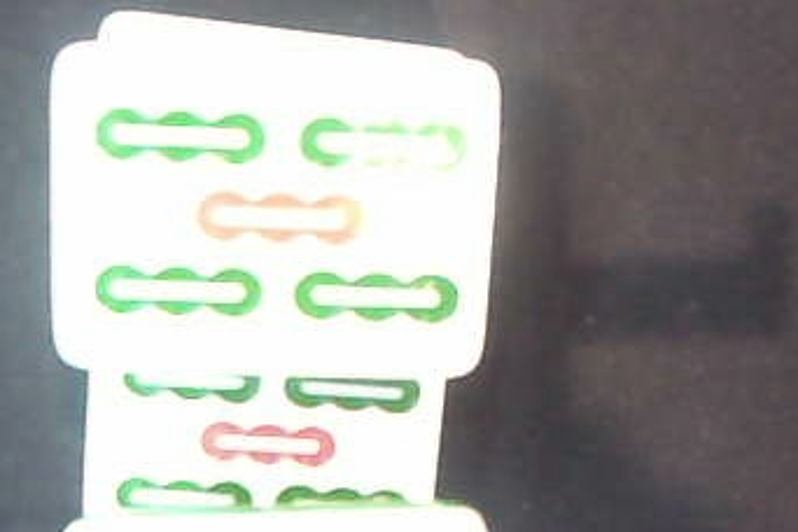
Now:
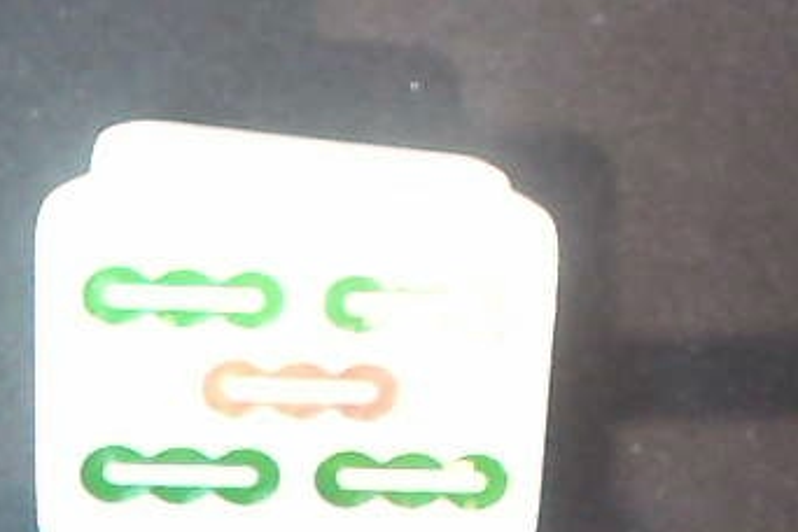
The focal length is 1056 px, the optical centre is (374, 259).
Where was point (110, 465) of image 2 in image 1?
[120, 282]
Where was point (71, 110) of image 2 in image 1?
[80, 11]
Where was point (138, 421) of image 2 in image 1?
[143, 242]
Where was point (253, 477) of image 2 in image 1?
[241, 293]
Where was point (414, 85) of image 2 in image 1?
out of view
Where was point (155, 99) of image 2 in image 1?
[156, 0]
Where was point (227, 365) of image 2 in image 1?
[218, 195]
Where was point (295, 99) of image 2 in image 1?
[281, 1]
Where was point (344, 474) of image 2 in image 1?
[318, 291]
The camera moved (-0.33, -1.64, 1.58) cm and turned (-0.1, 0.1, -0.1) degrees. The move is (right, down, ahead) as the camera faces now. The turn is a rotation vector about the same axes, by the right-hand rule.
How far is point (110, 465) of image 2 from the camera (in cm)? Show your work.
In image 1: (120, 282)
Lens distortion: small
With the camera's turn undone = (120, 282) rotated by (0.1, -0.1, 0.1) degrees = (118, 280)
Disparity in y = 280 - 465 = -185 px
Pixels from centre = 280 - 259 = 21 px
Depth = (focal length * move down - pixels from centre * move ahead) / disparity = (1056 * (-1.64) - 21 * 1.58) / (-185) = (-1731.84 - 33.18) / (-185) = -1765.02 / (-185) = 9.5 cm
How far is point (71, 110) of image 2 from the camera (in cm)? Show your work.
In image 1: (80, 11)
Lens distortion: small
With the camera's turn undone = (80, 11) rotated by (0.1, -0.1, 0.1) degrees = (78, 8)
Disparity in y = 8 - 110 = -102 px
Pixels from centre = 8 - 259 = -251 px
Depth = (focal length * move down - pixels from centre * move ahead) / disparity = (1056 * (-1.64) - (-251) * 1.58) / (-102) = (-1731.84 - (-396.58)) / (-102) = -1335.26 / (-102) = 13.1 cm
